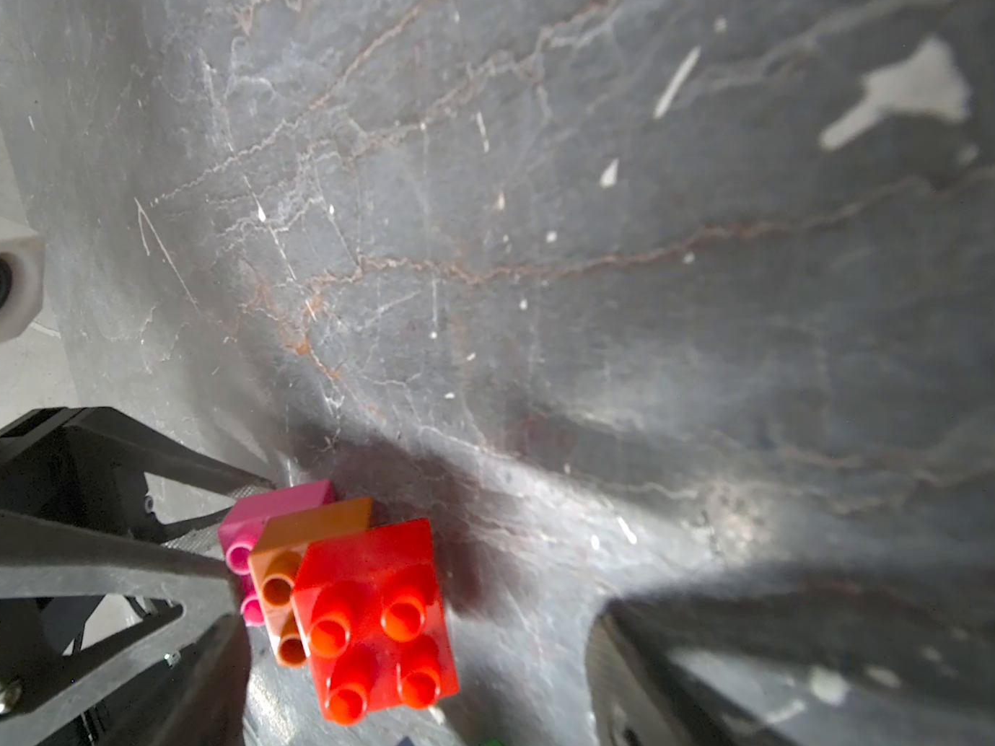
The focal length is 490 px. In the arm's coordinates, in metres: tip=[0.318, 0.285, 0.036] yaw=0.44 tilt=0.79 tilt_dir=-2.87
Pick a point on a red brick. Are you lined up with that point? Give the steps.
Red brick: at (374, 617)
Going straight down, the gripper lands at: (505, 569)
Error right in the picture ≈ -0.017 m
Error up in the picture ≈ -0.008 m
Picture right, in the arm's axes = (cos(yaw), sin(yaw)) = (cos(0.44), sin(0.44)) = (0.905, 0.426)
Picture up, in the arm's axes = (-sin(yaw), cos(yaw)) = (-0.426, 0.905)
Move = error right * picture right + error up * picture up = -0.017 * (0.905, 0.426) + (-0.008) * (-0.426, 0.905) = (-0.012, -0.014) m
Goal = tip + move = (0.318, 0.285) + (-0.012, -0.014) = (0.306, 0.271) m
Length of the move = sqrt((-0.012)^2 + (-0.014)^2) = 0.018 m
Lined up (within 0.02 m)? 0.018 < 0.02, so yes
